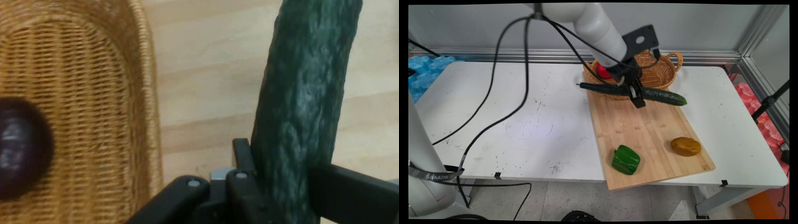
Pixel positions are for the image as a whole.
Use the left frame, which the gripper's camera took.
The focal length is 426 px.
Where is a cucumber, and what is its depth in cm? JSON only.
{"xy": [313, 78], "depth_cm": 15.9}
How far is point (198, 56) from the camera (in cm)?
38.1
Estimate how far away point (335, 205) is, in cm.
14.8
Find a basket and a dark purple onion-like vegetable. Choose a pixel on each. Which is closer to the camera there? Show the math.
Basket: pixel (80, 42), depth: about 39.9 cm
Dark purple onion-like vegetable: pixel (12, 146), depth: about 32.6 cm
Depths: 32.6 < 39.9
Closer: dark purple onion-like vegetable
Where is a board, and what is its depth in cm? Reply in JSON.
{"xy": [207, 92], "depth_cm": 37.0}
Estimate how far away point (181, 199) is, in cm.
12.3
